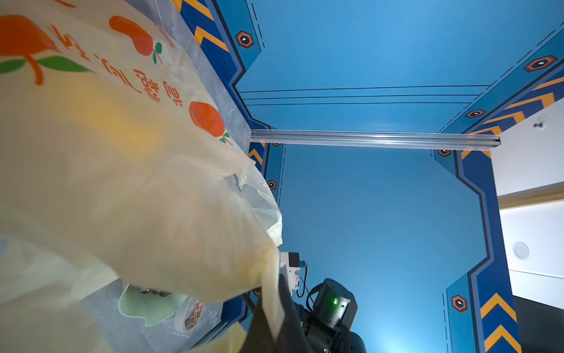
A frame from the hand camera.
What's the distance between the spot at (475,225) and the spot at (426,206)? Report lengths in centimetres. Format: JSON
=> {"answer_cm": 15.1}
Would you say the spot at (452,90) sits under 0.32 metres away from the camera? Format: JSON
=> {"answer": false}
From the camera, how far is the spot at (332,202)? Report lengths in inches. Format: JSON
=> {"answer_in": 31.8}
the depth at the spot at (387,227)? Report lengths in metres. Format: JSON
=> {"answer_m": 0.742}
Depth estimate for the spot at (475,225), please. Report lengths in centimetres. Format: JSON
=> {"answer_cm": 68.8}
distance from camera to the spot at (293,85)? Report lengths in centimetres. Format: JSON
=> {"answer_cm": 62.6}
